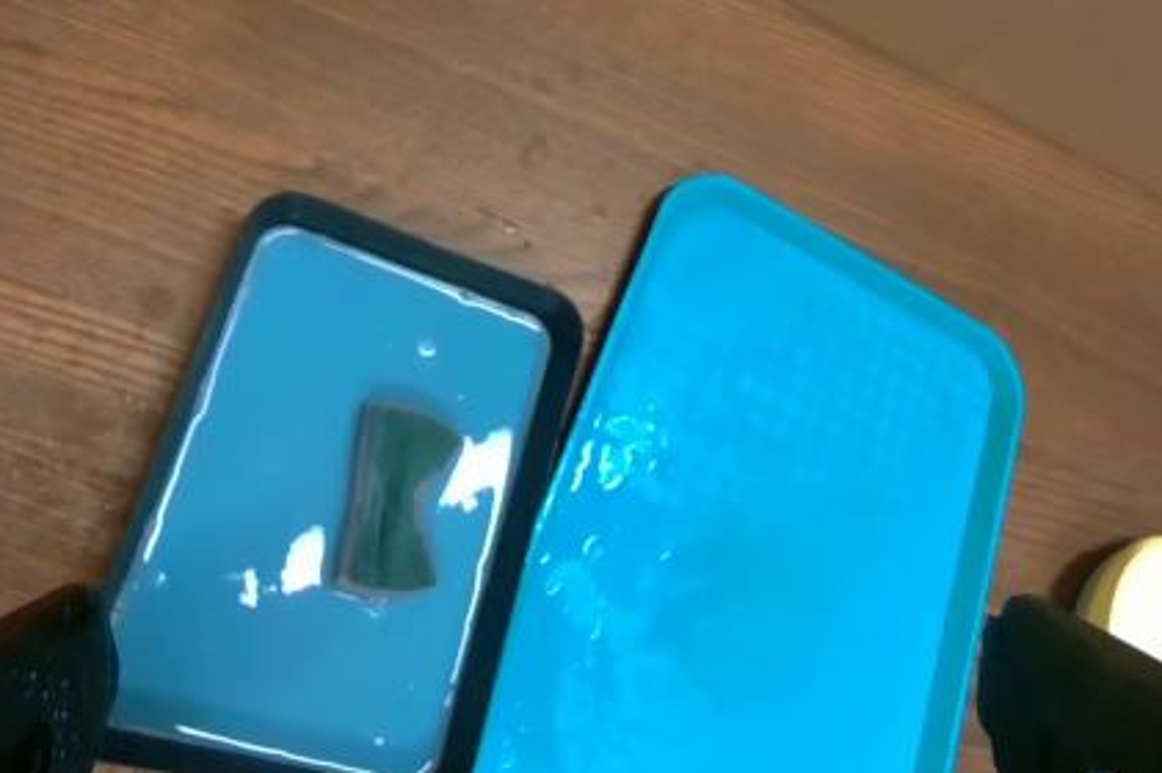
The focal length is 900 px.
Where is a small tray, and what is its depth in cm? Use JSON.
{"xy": [304, 686], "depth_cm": 43.7}
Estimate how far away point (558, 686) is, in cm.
48.5
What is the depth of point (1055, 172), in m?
0.715
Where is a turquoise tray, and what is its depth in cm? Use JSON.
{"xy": [741, 655], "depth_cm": 52.5}
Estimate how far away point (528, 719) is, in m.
0.476
